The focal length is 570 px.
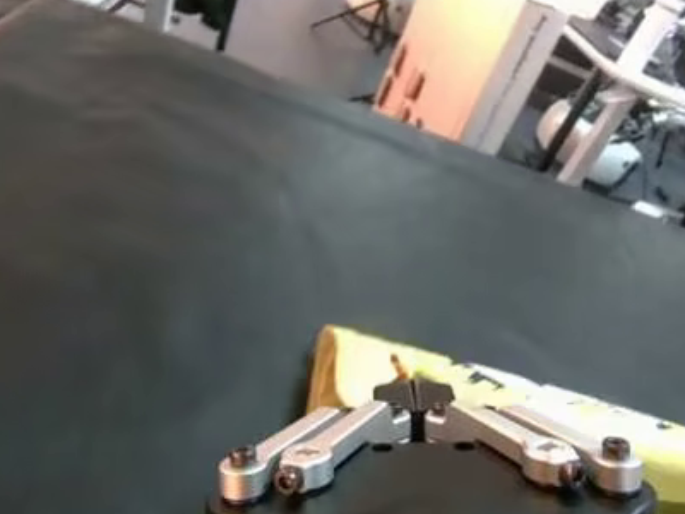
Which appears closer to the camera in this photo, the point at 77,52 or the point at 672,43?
the point at 77,52

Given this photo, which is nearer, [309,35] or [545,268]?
[545,268]

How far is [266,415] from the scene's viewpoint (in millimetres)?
285

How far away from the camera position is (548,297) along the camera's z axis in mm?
458

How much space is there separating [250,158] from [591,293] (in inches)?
12.52

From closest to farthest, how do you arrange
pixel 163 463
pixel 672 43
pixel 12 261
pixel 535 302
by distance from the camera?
1. pixel 163 463
2. pixel 12 261
3. pixel 535 302
4. pixel 672 43

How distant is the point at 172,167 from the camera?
1.345ft

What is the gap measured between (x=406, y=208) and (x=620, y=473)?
35.2 centimetres

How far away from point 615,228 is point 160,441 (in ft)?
1.773

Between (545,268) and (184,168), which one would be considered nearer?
(184,168)

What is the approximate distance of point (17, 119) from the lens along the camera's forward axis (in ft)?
1.281

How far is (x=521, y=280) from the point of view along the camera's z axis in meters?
0.463

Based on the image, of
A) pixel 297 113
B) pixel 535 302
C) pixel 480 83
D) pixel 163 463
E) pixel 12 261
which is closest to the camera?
pixel 163 463

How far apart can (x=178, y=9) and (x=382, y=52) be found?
196.0 cm

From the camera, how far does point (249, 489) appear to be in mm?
150

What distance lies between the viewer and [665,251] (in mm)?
618

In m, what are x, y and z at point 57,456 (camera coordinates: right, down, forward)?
(-0.115, 0.081, 0.238)

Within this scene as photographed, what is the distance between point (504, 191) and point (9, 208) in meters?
0.437

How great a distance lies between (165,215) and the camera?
0.371 metres

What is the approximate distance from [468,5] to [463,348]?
1220 mm

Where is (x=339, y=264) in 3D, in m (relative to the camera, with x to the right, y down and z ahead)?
(-0.001, 0.005, 0.395)

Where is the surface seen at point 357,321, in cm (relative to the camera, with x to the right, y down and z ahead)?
(1.0, 4.1, 35.8)

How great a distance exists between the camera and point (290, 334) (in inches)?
13.00
